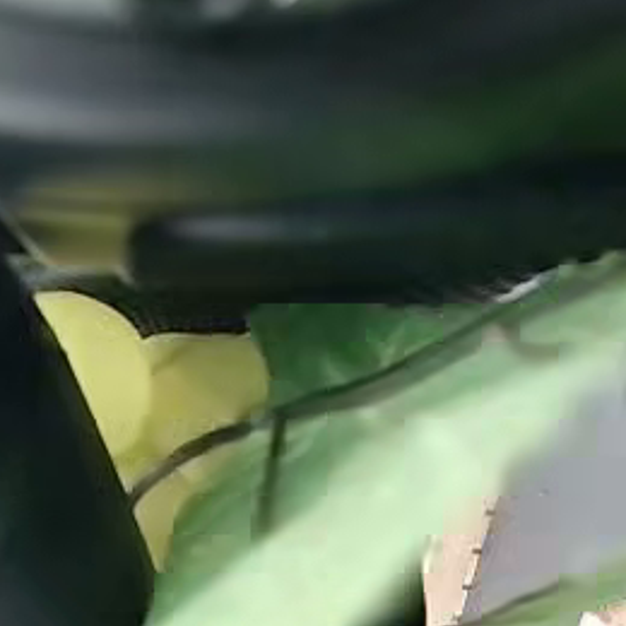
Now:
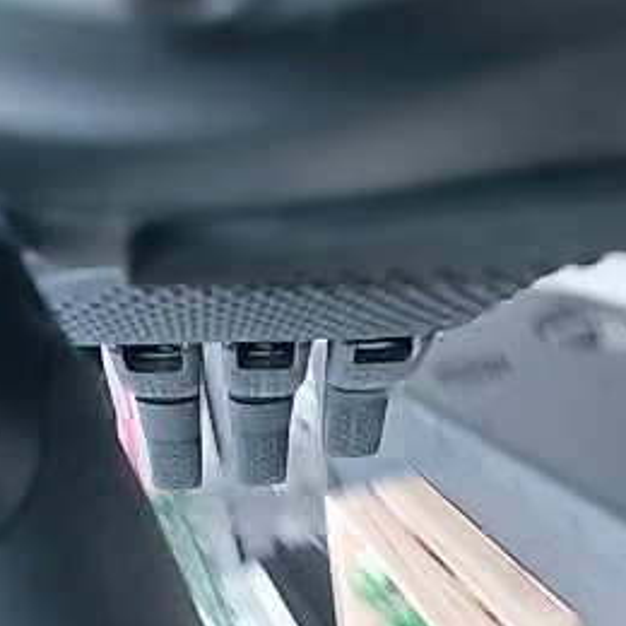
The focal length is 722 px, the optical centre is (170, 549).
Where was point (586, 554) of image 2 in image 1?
hidden
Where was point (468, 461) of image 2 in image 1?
hidden
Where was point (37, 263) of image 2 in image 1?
on the gripper
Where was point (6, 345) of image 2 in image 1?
on the gripper
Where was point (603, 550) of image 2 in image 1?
hidden
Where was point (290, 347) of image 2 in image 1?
moved
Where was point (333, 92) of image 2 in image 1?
on the gripper
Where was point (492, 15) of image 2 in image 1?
on the gripper
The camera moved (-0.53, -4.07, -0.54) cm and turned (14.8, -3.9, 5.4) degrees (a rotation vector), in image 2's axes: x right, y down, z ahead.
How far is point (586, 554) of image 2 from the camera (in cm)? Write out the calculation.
Same point in image 1: hidden, so can't triangulate
Depth ≈ 67.7 cm
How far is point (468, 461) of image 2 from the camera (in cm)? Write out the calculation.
Same point in image 1: hidden, so can't triangulate
Depth ≈ 82.4 cm
